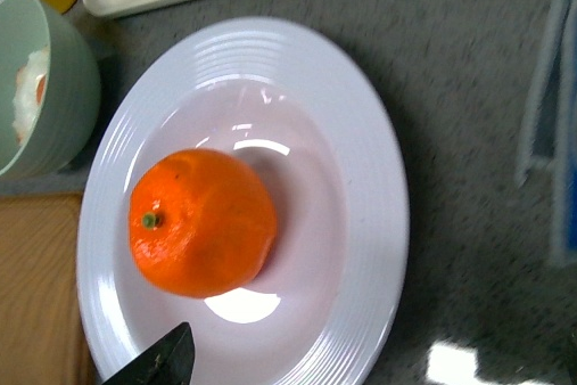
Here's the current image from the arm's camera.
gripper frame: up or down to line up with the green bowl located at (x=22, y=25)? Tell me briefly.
It's up in the gripper's frame.
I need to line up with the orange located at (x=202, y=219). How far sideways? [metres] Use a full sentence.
The side offset from the fingertips to the orange located at (x=202, y=219) works out to 0.066 m to the left.
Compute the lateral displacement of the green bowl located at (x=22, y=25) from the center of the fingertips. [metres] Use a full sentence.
Compared with the fingertips, the green bowl sits off to the side by 0.240 m to the left.
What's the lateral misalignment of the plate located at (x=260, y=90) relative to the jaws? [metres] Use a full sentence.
I need to move sideways to line up with the plate located at (x=260, y=90), and the move is 0.047 m to the left.
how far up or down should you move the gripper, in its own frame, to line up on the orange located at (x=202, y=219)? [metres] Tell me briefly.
It's 0.024 m down in the gripper's frame.
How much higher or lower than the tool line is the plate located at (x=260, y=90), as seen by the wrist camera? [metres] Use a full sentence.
Viewed through the wrist-mounted camera, the plate located at (x=260, y=90) is displaced vertically from the gripper's boresight by 0.015 m up.
